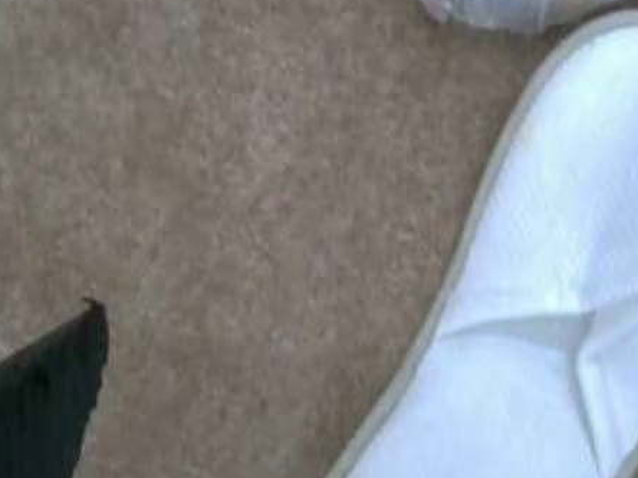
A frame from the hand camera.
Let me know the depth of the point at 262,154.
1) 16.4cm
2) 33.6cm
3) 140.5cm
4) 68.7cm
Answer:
2)
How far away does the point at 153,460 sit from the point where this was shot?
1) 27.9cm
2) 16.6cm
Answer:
1)
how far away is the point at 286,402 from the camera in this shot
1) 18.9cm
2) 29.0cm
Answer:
2)
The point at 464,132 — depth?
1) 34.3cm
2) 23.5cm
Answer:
1)
